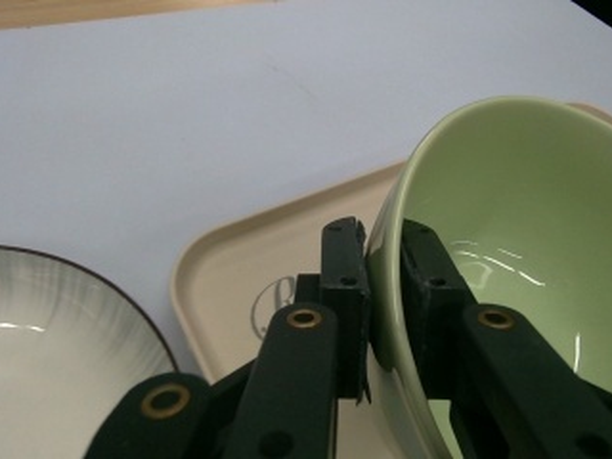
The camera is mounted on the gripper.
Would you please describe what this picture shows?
A black gripper holds the rim of a pale green bowl over a beige tray on a pale surface, with a dark-rimmed white dish to the left.
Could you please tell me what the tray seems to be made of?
The tray seems to be made of smooth plastic.
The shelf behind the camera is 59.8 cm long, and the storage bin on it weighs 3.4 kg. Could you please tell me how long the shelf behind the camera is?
59.8 cm
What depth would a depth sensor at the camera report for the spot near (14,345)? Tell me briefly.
Depth: 17.6 centimeters.
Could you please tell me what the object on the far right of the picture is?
A pale green bowl
